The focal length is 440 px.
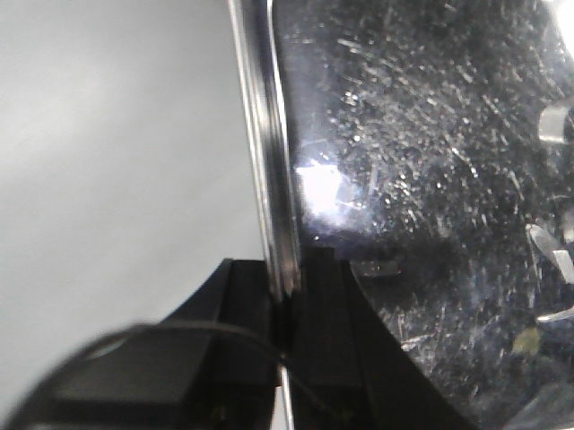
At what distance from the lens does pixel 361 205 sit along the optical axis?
5.71 inches

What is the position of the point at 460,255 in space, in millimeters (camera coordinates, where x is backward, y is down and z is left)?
(-149, 20, -61)

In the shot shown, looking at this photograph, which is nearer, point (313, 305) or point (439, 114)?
point (313, 305)

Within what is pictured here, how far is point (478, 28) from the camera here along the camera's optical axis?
14.3 centimetres

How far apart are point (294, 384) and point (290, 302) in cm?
3.2

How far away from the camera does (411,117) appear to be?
0.142 metres

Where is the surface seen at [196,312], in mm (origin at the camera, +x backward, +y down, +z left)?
(-91, 24, 16)

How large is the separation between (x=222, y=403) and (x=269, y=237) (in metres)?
0.047

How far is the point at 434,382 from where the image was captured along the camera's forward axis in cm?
15.2

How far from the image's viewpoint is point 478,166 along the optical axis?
14.4cm

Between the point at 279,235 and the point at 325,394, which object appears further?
the point at 279,235

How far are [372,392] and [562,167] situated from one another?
114 millimetres

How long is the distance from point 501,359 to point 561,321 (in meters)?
0.024

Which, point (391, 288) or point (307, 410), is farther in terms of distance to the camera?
point (391, 288)

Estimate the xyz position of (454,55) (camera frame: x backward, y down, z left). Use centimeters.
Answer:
(-14.4, -4.5, -5.7)

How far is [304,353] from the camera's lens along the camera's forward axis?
0.259 feet

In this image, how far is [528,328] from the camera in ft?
0.498

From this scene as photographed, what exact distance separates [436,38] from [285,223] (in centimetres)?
7.9

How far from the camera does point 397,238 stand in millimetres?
147

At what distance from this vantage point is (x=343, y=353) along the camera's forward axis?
78 mm

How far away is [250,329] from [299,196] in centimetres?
6.0
